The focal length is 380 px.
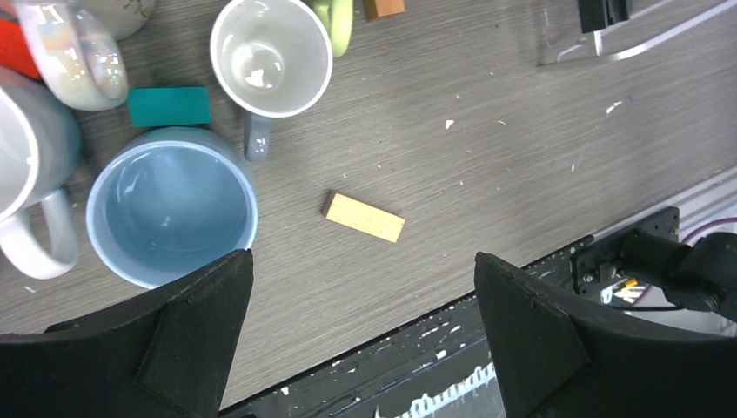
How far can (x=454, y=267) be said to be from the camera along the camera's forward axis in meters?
0.411

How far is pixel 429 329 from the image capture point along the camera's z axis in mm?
417

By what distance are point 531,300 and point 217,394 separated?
0.317ft

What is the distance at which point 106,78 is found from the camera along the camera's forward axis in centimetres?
23.2

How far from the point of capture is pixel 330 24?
0.738ft

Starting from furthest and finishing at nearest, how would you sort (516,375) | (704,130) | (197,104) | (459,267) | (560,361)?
(704,130) → (459,267) → (197,104) → (516,375) → (560,361)

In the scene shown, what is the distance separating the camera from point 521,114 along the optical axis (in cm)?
39.8

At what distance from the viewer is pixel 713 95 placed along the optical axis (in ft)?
1.685

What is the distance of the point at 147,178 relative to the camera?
0.906 feet

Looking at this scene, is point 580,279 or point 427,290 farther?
point 580,279

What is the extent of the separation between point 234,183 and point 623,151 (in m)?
0.466

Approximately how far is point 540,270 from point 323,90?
36.8 centimetres

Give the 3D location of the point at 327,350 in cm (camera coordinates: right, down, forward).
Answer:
(-4.1, 14.1, 37.4)

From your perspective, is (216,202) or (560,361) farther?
(216,202)

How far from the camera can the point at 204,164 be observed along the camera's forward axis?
0.938ft

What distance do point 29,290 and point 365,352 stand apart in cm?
28.7

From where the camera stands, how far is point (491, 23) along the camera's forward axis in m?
0.360

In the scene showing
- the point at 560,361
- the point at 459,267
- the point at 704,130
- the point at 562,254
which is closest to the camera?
the point at 560,361

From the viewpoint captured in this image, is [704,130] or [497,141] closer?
[497,141]

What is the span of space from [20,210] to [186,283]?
0.529 feet

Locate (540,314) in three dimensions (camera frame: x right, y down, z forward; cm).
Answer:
(4.2, 2.6, 9.2)

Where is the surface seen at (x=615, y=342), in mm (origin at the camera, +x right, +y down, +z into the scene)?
(43, 23, 64)

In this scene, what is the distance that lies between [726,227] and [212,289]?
79.4 cm
